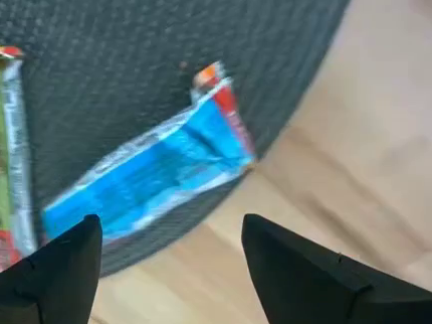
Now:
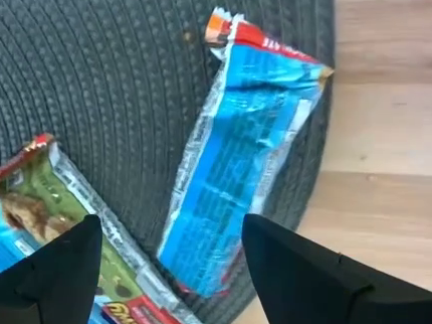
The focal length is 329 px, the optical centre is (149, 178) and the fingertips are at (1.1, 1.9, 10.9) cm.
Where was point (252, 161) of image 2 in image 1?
[164, 188]
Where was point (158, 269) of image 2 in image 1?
[34, 217]
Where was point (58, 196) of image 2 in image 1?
out of view
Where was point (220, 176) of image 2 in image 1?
[135, 183]
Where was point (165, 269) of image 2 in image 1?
[41, 220]
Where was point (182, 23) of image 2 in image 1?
[187, 52]
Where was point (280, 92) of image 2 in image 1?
[215, 156]
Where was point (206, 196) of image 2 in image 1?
[114, 190]
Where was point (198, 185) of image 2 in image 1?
[113, 178]
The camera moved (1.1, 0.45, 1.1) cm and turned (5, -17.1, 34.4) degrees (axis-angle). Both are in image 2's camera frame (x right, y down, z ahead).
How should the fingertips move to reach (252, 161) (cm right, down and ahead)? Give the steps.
Same point in image 1: (164, 188)
Lens distortion: small
Without the rotation = (164, 188) rotated by (-5, 17.1, -34.4) degrees = (273, 176)
Disparity in x = 273 − 252 = 21 px
Pixels from centre = 273 − 149 = 124 px
Depth = (focal length × move right − pixels from centre × move ahead) ÷ disparity = (329 × 1.1 − 124 × 1.1) ÷ 21 = (361.9 − 136.4) ÷ 21 = 225.5 ÷ 21 = 10.7 cm
Right of the camera = (x − centre x) × depth ÷ focal length = (252 − 149) × 10.7 ÷ 329 = 3.3 cm
Down from the camera = (y − centre y) × depth ÷ focal length = (161 − 178) × 10.7 ÷ 329 = -0.6 cm
From the fingertips = (right, down, depth) − fingertips = (3.3, -0.6, 10.7) − (1.1, 1.9, 10.9) = (2.2, -2.5, -0.2) cm
Between the fingers? no
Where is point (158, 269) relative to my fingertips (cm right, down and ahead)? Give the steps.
Same point in image 1: (34, 217)
Lens distortion: small
Without the rotation = (34, 217) rotated by (-5, 17.1, -34.4) degrees = (179, 272)
Disparity in x = 179 − 158 = 21 px
Pixels from centre = 179 − 149 = 30 px
Depth = (focal length × move right − pixels from centre × move ahead) ÷ disparity = (329 × 1.1 − 30 × 1.1) ÷ 21 = (361.9 − 33) ÷ 21 = 328.9 ÷ 21 = 15.7 cm
Right of the camera = (x − centre x) × depth ÷ focal length = (158 − 149) × 15.7 ÷ 329 = 0.4 cm
Down from the camera = (y − centre y) × depth ÷ focal length = (269 − 178) × 15.7 ÷ 329 = 4.3 cm
From the fingertips = (right, down, depth) − fingertips = (0.4, 4.3, 15.7) − (1.1, 1.9, 10.9) = (-0.7, 2.4, 4.8) cm
Between the fingers? no
